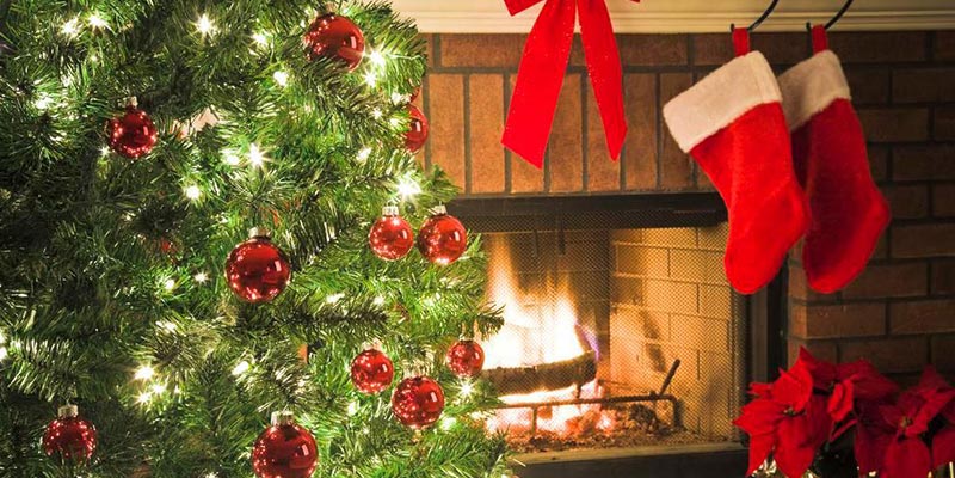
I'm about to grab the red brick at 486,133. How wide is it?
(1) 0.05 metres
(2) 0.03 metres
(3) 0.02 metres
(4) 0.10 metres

(1) 0.05 metres

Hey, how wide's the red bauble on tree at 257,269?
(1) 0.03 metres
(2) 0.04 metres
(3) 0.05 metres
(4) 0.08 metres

(4) 0.08 metres

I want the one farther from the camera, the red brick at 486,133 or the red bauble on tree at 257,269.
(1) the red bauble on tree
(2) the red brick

(2) the red brick

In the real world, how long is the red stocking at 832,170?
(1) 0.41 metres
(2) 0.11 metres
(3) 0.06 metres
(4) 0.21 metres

(1) 0.41 metres

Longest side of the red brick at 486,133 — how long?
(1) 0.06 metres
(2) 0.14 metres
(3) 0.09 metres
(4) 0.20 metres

(4) 0.20 metres

